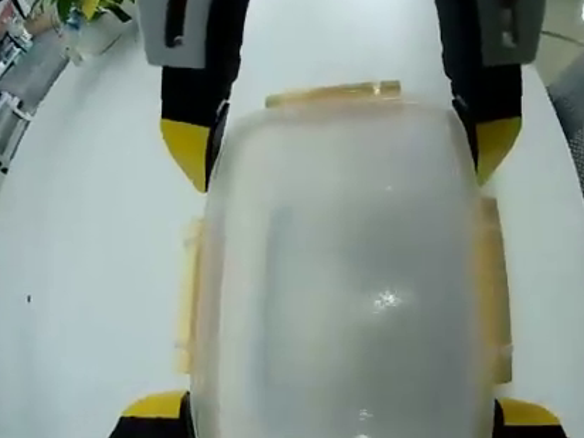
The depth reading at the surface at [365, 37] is 0.251 m.
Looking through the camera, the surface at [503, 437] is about 0.052 m away.
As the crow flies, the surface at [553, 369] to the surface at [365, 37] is 0.312 m.
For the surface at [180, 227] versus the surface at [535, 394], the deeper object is the surface at [180, 227].
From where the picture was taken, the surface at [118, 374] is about 0.199 m away.
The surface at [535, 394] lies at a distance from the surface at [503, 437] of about 0.097 m.
